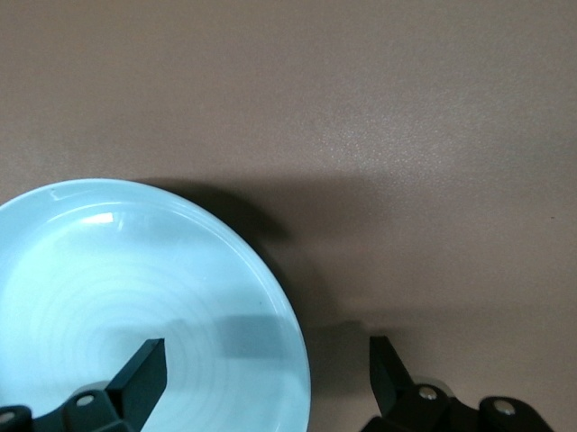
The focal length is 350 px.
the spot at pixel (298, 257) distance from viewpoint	16.7 cm.
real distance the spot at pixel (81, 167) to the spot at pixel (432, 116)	16.8 cm.
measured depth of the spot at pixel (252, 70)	15.9 cm.
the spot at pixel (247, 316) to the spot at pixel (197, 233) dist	4.7 cm.
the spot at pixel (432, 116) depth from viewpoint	15.4 cm.
